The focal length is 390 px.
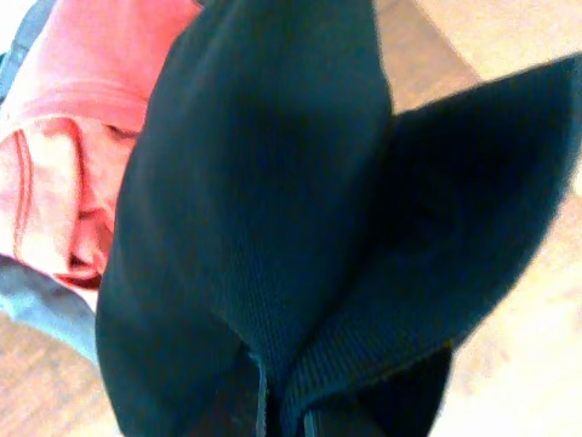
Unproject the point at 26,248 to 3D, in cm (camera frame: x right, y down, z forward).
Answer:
(-17.5, 2.0, 25.4)

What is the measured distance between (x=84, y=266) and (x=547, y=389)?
0.456 meters

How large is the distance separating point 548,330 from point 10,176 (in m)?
0.506

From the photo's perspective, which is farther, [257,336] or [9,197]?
[9,197]

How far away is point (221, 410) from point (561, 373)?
478mm

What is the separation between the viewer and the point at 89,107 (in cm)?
24.5

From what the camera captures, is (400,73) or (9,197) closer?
(9,197)

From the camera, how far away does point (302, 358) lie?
78 millimetres

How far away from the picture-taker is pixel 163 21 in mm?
259

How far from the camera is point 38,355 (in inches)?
14.05

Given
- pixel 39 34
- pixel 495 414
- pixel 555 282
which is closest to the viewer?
pixel 39 34

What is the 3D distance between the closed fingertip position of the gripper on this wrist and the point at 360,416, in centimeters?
3.7

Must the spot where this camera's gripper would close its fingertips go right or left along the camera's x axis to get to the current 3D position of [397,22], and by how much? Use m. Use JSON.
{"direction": "right", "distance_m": 0.124}

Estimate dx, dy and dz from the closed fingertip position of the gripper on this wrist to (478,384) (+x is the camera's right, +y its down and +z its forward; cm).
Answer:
(19.3, 13.4, 30.7)

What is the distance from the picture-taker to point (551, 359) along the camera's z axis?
0.415 metres

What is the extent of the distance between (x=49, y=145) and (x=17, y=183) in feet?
0.109

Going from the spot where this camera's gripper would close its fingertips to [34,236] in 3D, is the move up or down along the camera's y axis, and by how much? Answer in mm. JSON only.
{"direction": "up", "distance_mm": 23}

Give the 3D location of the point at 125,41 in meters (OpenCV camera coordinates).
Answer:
(-0.108, -0.115, 0.253)

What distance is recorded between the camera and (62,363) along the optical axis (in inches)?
14.11

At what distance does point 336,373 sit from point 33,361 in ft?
1.280

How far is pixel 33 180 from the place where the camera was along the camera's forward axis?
252 mm

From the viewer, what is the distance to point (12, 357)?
35.4cm

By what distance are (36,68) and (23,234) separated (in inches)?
4.22

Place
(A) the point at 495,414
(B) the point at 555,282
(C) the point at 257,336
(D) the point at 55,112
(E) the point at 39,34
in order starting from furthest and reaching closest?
(B) the point at 555,282 > (A) the point at 495,414 > (E) the point at 39,34 > (D) the point at 55,112 > (C) the point at 257,336

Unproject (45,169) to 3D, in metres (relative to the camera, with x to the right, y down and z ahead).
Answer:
(-0.161, -0.032, 0.252)

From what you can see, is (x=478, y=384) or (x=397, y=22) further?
(x=397, y=22)

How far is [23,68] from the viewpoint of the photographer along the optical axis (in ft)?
0.820
